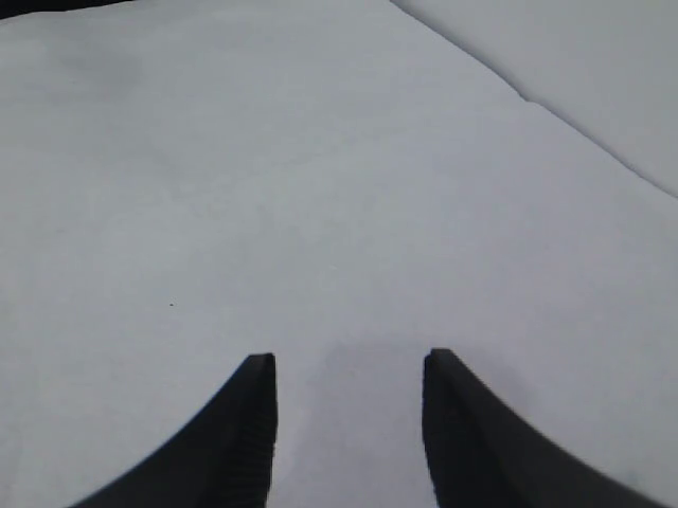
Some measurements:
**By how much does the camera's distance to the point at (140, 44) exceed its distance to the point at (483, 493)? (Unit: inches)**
14.4 in

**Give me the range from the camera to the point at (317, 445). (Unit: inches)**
8.6 in

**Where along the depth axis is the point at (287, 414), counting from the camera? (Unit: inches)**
8.9 in

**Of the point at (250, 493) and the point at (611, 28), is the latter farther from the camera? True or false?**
true

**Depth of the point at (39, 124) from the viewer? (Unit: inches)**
14.3 in

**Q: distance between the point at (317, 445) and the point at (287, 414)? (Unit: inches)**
0.7 in

